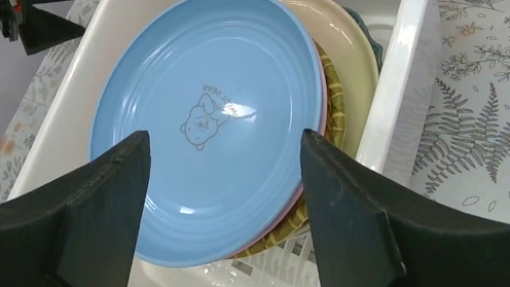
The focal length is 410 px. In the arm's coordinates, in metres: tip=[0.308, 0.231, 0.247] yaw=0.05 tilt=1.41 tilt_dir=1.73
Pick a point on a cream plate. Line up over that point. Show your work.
Cream plate: at (325, 20)
Spot straight below the gripper: (389, 231)
Error right in the picture ≈ 0.005 m (measured parallel to the ground, though from here the point appears left of the landing spot)
Error up in the picture ≈ 0.138 m
Picture right, in the arm's axes = (cos(yaw), sin(yaw)) = (cos(0.05), sin(0.05)) = (0.999, 0.050)
Picture up, in the arm's axes = (-sin(yaw), cos(yaw)) = (-0.050, 0.999)
Move = error right × picture right + error up × picture up = 0.005 × (0.999, 0.050) + 0.138 × (-0.050, 0.999) = (-0.002, 0.138) m
Target = tip + move = (0.308, 0.231) + (-0.002, 0.138) = (0.306, 0.369) m
Distance to move = √((-0.002)² + 0.138²) = 0.138 m
Lined up before the move (within 0.02 m)? 0.138 ≥ 0.02, so no
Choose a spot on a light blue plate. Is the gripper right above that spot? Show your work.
Light blue plate: at (220, 78)
Spot straight below the gripper: (389, 231)
Error right in the picture ≈ -0.072 m
Error up in the picture ≈ 0.099 m
Picture right, in the arm's axes = (cos(yaw), sin(yaw)) = (cos(0.05), sin(0.05)) = (0.999, 0.050)
Picture up, in the arm's axes = (-sin(yaw), cos(yaw)) = (-0.050, 0.999)
Move = error right × picture right + error up × picture up = -0.072 × (0.999, 0.050) + 0.099 × (-0.050, 0.999) = (-0.077, 0.095) m
Target = tip + move = (0.308, 0.231) + (-0.077, 0.095) = (0.231, 0.326) m
Distance to move = √((-0.077)² + 0.095²) = 0.122 m
Lined up (within 0.02 m)? 0.122 ≥ 0.02, so no
